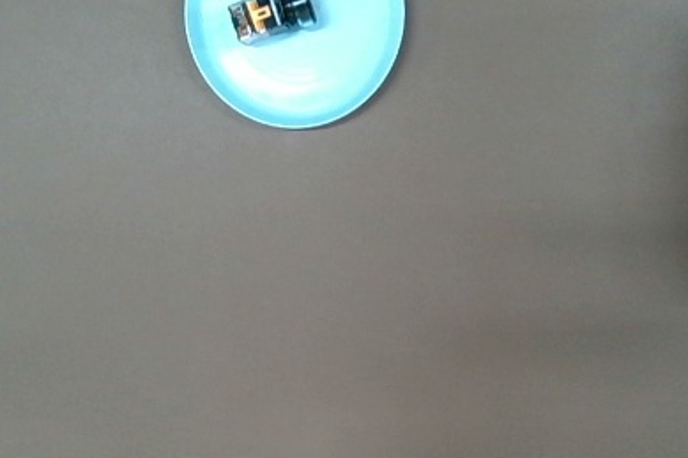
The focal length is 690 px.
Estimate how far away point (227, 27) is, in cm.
58.5
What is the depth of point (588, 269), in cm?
61.8
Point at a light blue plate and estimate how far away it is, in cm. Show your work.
Location: (306, 76)
Endpoints: (184, 12), (404, 12)
Span in the image = 404 - 184 = 220 px
True span ~ 18.5 cm
Depth = focal length * true span / span in the image = 690 * 18.5 / 220 = 58.0 cm
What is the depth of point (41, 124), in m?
0.618
